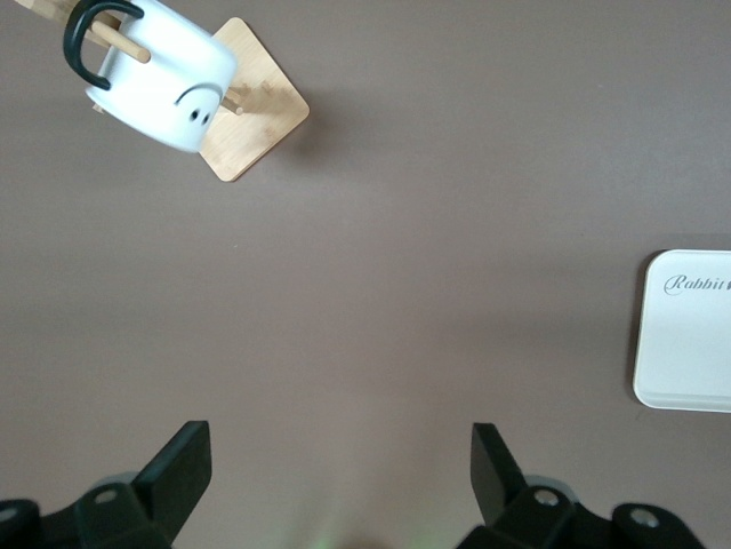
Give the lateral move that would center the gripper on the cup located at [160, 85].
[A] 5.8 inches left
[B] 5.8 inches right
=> [A] 5.8 inches left
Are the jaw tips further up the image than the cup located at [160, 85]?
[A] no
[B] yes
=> [A] no
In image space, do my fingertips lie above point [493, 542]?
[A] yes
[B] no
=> [A] yes
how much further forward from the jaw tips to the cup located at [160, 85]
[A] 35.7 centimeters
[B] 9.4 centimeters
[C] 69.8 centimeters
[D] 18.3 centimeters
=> [D] 18.3 centimeters
